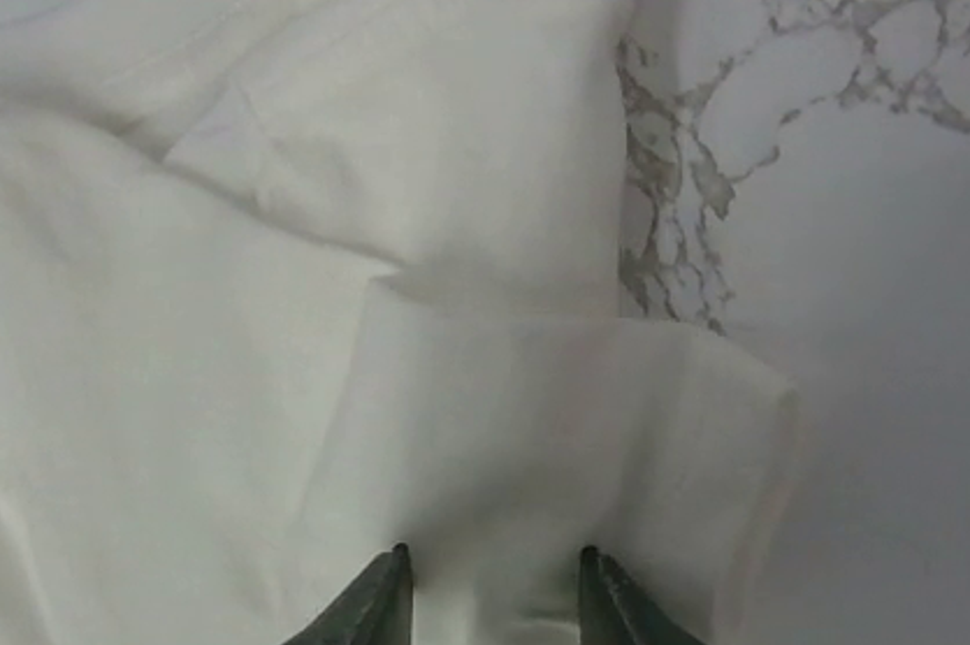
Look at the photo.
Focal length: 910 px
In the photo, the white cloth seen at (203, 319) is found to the left of the gripper.
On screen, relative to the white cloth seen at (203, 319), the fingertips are lower.
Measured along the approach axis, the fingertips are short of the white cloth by 54 millimetres.
